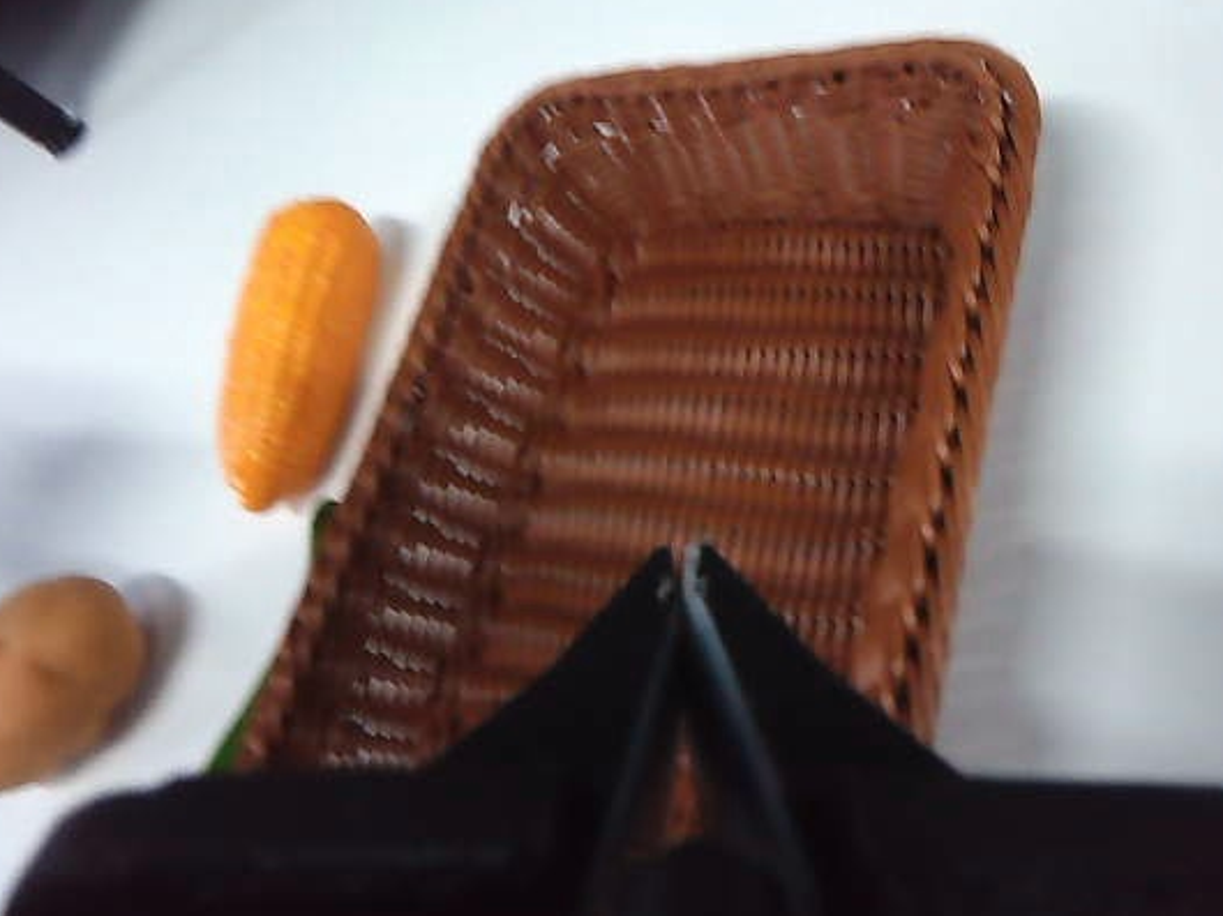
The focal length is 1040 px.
Operator: To keep the corn in the shot while discarding one half, right or left, which half goes?
[A] right [B] left
Robot: A
Operator: Dragging the corn to the right in the image: toward the centre or away from the centre?
[A] away from the centre [B] toward the centre
Robot: B
Operator: A vertical line starts at the photo's centre and slides sideways. To cross the potato before reaching a side edge, which way should it slide, left or right?
[A] right [B] left
Robot: B
